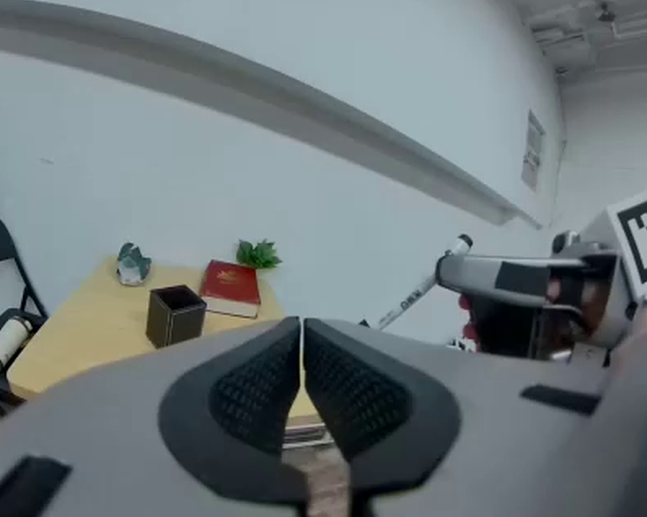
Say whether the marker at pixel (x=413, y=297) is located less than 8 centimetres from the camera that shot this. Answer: No.
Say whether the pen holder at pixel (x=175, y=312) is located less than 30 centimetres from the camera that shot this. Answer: No.
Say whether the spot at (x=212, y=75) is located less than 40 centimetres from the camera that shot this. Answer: No.
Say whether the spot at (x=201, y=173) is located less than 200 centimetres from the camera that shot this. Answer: Yes.
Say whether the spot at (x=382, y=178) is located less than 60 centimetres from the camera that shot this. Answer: No.
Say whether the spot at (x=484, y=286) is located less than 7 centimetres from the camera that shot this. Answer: No.
